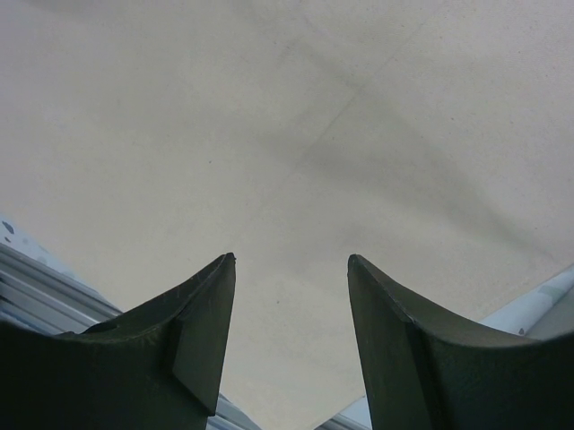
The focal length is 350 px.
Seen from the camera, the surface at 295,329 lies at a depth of eleven inches.
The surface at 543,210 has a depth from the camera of seven inches.
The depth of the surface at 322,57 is eight inches.
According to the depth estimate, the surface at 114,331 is three inches from the camera.
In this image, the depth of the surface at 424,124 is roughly eight inches.
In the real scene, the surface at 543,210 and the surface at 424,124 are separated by three inches, point to point.
